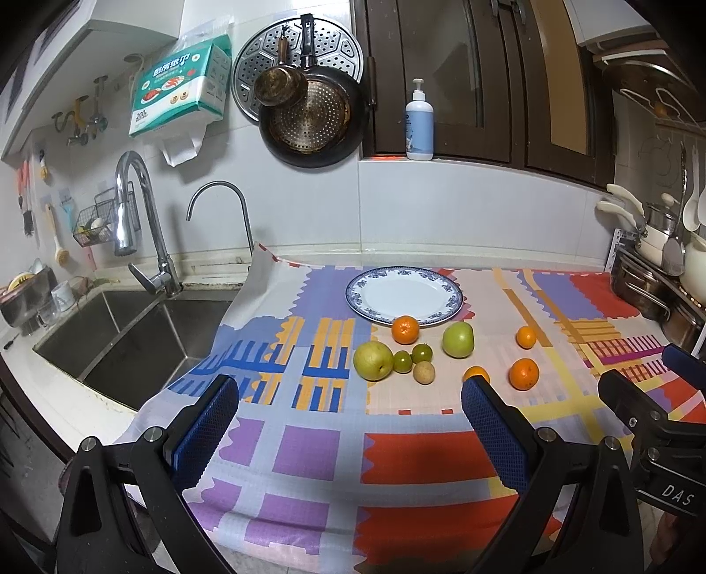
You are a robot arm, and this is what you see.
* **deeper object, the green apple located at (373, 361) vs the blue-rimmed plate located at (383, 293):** blue-rimmed plate
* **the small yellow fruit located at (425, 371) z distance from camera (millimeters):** 311
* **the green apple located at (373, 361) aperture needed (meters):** 0.047
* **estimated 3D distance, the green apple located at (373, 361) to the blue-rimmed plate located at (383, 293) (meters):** 0.224
